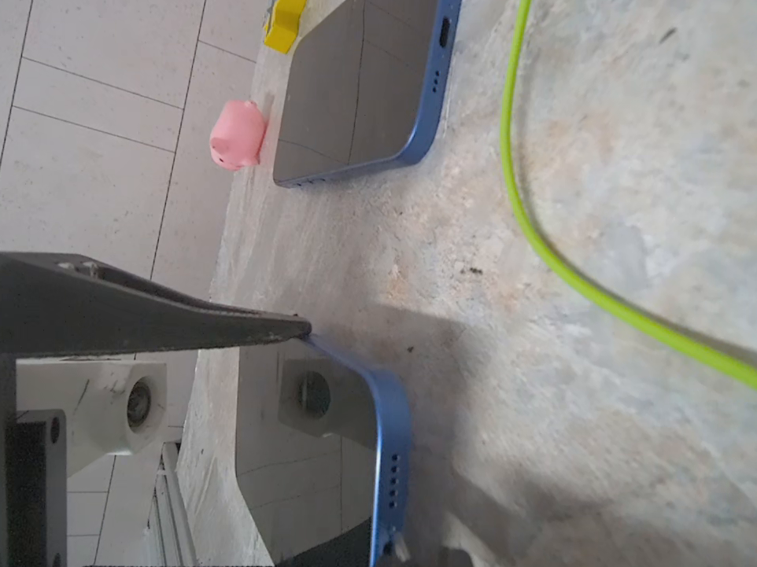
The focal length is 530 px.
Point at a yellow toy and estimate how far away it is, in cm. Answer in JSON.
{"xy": [288, 0], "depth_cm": 32.6}
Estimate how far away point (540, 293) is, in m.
0.110
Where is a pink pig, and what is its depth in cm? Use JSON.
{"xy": [238, 136], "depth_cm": 35.4}
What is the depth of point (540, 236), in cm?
11.2
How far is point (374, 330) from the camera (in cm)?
17.3
